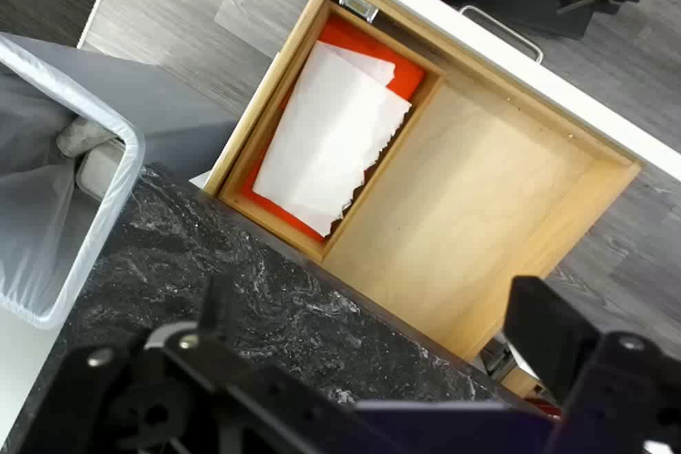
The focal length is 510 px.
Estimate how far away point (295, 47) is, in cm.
54.8
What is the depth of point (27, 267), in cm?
86.8
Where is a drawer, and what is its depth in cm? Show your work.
Pixel: (497, 178)
Opposite edges: (266, 76), (557, 262)
Span in the image = sqrt((557 - 266)^2 + (262 - 76)^2) = 345 px
Physical span: about 38.2 cm
Distance = focal length * physical span / span in the image = 510 * 38.2 / 345 = 56.5 cm
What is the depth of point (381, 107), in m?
0.603
